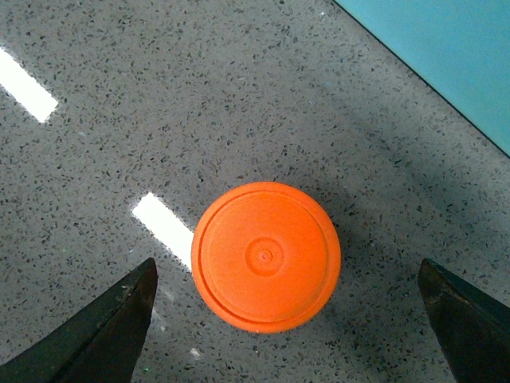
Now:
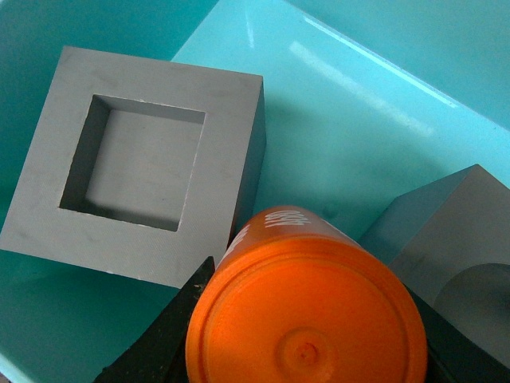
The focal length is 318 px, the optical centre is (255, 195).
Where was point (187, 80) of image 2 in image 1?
out of view
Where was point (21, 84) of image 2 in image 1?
out of view
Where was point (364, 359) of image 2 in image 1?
moved
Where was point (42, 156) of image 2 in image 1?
out of view
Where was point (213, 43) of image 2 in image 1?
out of view
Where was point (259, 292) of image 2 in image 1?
moved
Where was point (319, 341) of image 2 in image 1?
moved
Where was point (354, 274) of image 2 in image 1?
moved
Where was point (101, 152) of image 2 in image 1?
out of view
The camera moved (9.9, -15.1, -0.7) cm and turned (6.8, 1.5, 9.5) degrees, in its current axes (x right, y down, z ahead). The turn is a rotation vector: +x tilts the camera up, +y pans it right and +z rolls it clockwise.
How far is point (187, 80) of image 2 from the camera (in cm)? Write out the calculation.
In image 1: out of view, so can't triangulate
Depth by eye ~ 13.1 cm
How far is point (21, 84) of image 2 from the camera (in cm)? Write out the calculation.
In image 1: out of view, so can't triangulate
Depth by eye ~ 14.1 cm
